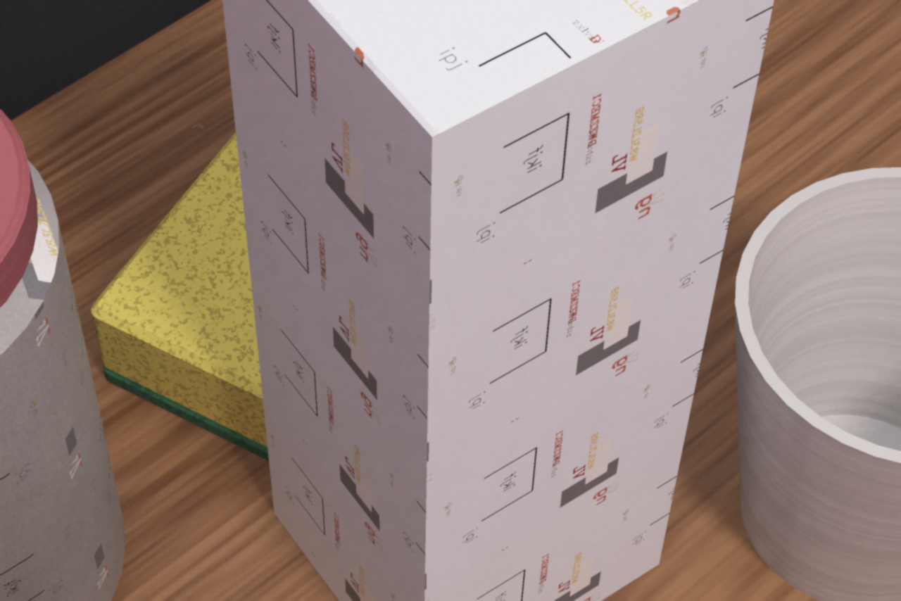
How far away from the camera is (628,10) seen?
13.47 inches

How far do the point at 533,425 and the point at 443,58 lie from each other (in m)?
0.11

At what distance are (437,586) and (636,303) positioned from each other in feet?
0.28

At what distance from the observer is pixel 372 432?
42.6cm

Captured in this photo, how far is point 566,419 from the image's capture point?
429 mm

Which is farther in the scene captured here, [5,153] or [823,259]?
[823,259]

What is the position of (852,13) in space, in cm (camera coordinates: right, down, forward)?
(12.7, -9.1, 64.4)

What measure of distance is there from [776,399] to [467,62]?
0.15 meters

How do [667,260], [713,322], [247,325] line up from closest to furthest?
[667,260] → [247,325] → [713,322]

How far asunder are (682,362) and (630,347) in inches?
0.98

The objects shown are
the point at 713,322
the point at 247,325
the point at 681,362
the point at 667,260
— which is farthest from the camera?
the point at 713,322

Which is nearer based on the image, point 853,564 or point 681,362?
point 681,362

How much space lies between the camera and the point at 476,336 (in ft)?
1.25

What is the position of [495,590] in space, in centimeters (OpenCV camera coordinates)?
(1.0, 6.7, 47.1)

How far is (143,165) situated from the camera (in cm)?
60.1

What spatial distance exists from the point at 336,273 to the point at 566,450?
74 millimetres

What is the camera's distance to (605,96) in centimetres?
34.9

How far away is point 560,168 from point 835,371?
0.660ft

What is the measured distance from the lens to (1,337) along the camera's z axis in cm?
40.2

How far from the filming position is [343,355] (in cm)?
41.8

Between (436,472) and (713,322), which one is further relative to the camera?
(713,322)

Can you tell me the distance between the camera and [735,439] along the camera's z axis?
1.796 ft

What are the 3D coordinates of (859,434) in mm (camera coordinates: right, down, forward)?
(109, 36, 544)
